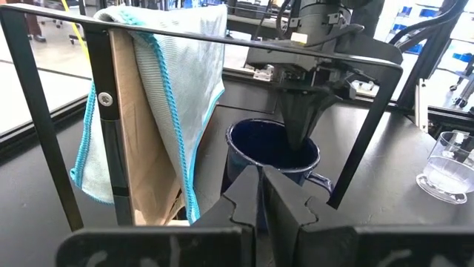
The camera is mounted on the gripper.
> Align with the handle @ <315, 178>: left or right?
Right.
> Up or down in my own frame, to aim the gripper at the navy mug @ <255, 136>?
Move down.
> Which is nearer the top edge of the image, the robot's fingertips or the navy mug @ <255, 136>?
The navy mug @ <255, 136> is nearer the top of the image than the robot's fingertips.
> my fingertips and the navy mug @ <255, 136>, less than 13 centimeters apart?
No
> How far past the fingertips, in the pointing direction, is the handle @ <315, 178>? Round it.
About 0.12 meters, forward only.
